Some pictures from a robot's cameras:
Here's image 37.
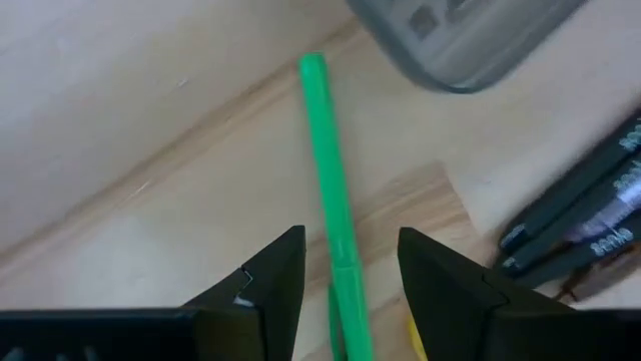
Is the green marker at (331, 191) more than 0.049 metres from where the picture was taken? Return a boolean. true
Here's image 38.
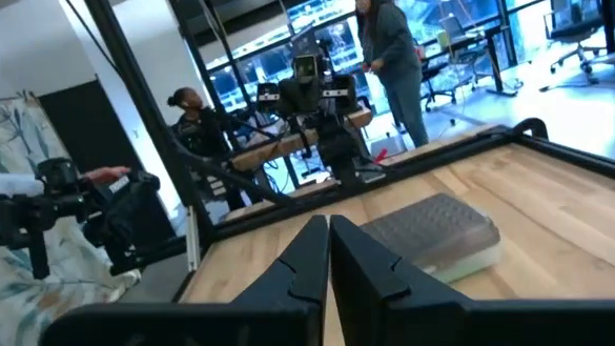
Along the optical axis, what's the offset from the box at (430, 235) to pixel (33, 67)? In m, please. Behind the box at (430, 235), at a greater camera distance, sits pixel (33, 67), by 2.350 metres.
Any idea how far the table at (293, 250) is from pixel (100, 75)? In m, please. The direct distance between the table at (293, 250) and pixel (100, 75) works out to 3.473 metres.
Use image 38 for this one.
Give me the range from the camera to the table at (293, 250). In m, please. The table at (293, 250) appears at a camera distance of 0.079 metres.
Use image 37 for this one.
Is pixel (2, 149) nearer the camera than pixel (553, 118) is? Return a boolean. true
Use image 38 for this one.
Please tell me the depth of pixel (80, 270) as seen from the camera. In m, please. Relative to the camera, pixel (80, 270) sits at a depth of 2.469 metres.
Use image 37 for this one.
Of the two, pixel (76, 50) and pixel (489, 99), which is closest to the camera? Measured from the camera, the closer of pixel (76, 50) and pixel (489, 99) is pixel (76, 50).
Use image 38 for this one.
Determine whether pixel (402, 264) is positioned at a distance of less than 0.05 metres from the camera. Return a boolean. false
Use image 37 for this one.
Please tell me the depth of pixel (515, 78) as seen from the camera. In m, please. Pixel (515, 78) sits 0.124 metres from the camera.
